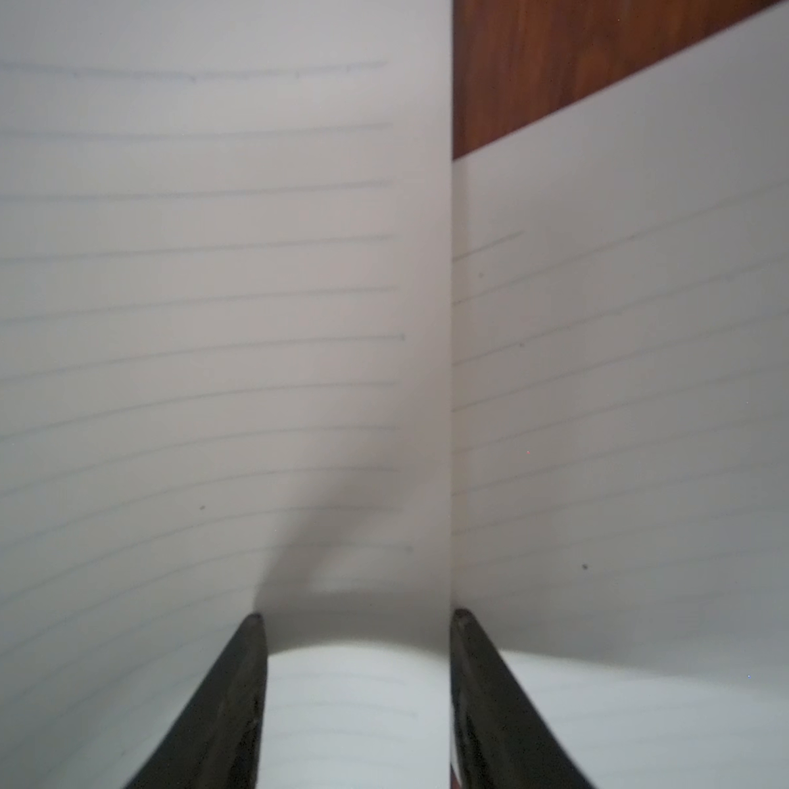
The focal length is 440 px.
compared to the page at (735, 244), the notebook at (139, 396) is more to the left in this shot.
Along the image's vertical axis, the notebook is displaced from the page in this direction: down.
